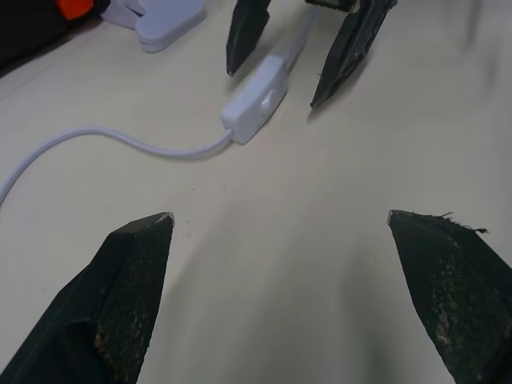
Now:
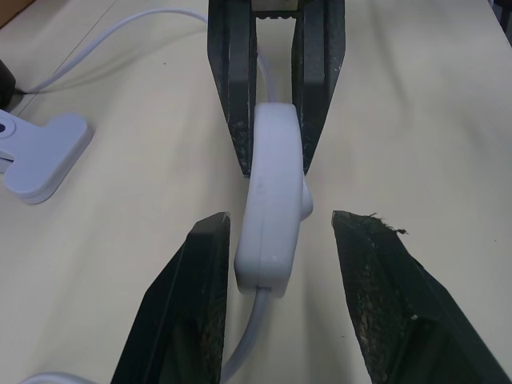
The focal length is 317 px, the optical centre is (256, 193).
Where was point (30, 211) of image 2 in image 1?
[144, 55]
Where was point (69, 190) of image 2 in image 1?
[175, 48]
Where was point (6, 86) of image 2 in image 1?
out of view
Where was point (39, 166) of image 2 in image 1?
[161, 24]
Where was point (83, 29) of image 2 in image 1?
out of view
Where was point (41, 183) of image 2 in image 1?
[158, 35]
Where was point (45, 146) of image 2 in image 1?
[169, 11]
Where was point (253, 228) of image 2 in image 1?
moved
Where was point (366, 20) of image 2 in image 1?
out of view
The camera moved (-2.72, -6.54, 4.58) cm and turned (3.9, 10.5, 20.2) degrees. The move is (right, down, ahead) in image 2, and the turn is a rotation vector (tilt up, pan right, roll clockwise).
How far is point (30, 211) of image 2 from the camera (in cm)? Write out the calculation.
Same point in image 1: (144, 55)
Lens distortion: small
Corrected for the turn = (144, 55) rotated by (-3.9, -10.5, -20.2) degrees = (36, 128)
Disparity in y = 128 - 211 = -83 px
Pixels from centre = 128 - 193 = -65 px
Depth = (focal length × move down - pixels from centre × move ahead) / disparity = (317 × (-6.54) - (-65) × 4.58) / (-83) = (-2073.18 - (-297.7)) / (-83) = -1775.48 / (-83) = 21.4 cm
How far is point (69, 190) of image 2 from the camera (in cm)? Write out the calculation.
Same point in image 1: (175, 48)
Lens distortion: small
Corrected for the turn = (175, 48) rotated by (-3.9, -10.5, -20.2) degrees = (68, 111)
Disparity in y = 111 - 190 = -79 px
Pixels from centre = 111 - 193 = -82 px
Depth = (focal length × move down - pixels from centre × move ahead) / disparity = (317 × (-6.54) - (-82) × 4.58) / (-79) = (-2073.18 - (-375.56)) / (-79) = -1697.62 / (-79) = 21.5 cm
